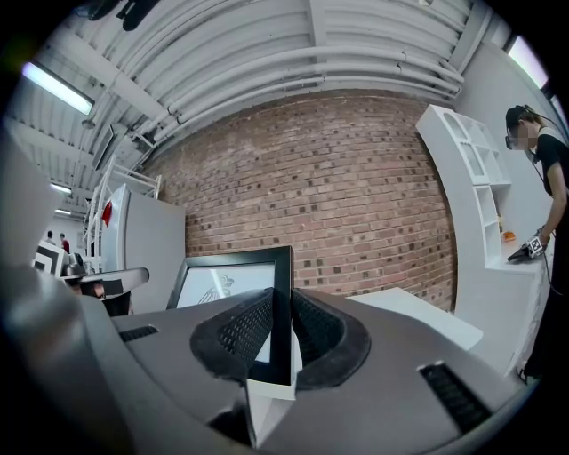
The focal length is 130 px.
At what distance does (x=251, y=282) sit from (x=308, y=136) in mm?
1101

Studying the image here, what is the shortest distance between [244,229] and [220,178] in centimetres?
49.9

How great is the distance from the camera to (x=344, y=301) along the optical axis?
3.25 inches

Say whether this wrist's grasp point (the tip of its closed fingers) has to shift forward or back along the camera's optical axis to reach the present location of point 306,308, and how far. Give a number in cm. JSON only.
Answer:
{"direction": "back", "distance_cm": 1.8}

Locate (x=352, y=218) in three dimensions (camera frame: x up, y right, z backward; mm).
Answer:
(45, 422, -784)

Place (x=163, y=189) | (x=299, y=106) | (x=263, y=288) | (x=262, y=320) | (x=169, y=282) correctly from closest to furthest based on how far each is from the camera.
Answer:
(x=262, y=320)
(x=263, y=288)
(x=169, y=282)
(x=299, y=106)
(x=163, y=189)

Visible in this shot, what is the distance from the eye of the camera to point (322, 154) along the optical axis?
0.874m

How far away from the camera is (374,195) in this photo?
769 mm

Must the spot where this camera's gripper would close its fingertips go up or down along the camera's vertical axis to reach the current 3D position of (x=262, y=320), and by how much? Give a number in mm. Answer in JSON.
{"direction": "down", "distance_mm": 19}

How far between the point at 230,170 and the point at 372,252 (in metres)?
1.195

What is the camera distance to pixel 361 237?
0.758m

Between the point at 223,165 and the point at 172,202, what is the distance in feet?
2.232

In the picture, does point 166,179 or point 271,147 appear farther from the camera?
point 166,179

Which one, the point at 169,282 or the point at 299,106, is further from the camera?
the point at 299,106

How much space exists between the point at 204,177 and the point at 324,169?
1017 millimetres

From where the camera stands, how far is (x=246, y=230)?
0.917 metres

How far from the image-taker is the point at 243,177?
97.8 cm

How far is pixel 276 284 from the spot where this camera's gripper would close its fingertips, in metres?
0.007

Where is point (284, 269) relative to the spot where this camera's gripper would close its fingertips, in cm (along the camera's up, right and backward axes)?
(1.3, 0.7, -1.2)

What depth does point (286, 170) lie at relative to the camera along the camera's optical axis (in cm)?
91.2

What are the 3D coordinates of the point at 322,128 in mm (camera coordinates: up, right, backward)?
(759, 294, -899)

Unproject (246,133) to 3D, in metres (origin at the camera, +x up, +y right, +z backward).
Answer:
(0.814, -0.336, -1.036)

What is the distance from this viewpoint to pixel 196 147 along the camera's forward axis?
45.75 inches

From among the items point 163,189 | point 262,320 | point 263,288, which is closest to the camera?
point 262,320

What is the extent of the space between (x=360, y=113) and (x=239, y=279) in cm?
141.4

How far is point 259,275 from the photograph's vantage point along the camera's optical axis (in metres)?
0.123

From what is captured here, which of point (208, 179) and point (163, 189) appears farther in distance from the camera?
point (163, 189)
